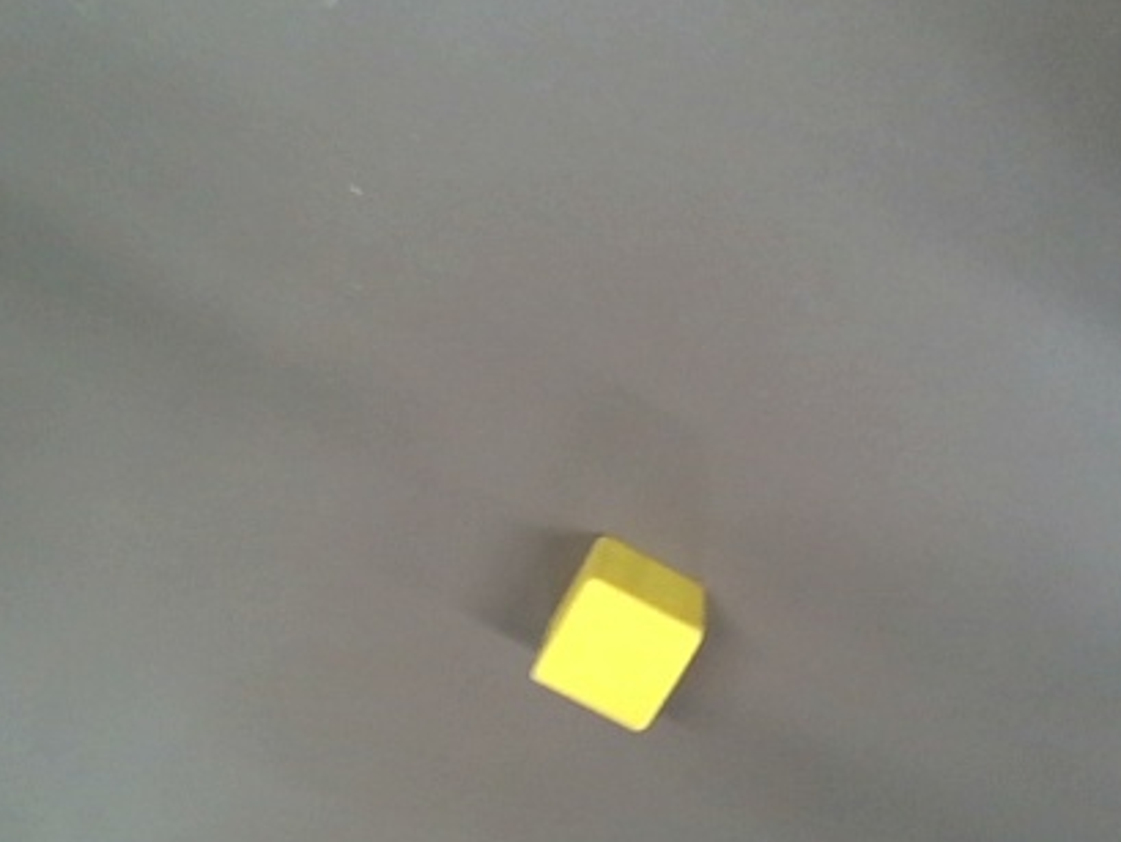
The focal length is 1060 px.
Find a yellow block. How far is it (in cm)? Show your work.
Pixel: (620, 632)
Opposite edges: (585, 706), (662, 564)
Size in the image = sqrt((662 - 585)^2 + (706 - 564)^2) = 162 px
True size: about 6.6 cm
Distance from the camera = focal length * true size / size in the image = 1060 * 6.6 / 162 = 43.2 cm
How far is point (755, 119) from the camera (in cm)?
38.8
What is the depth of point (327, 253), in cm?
41.9
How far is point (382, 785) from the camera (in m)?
0.493
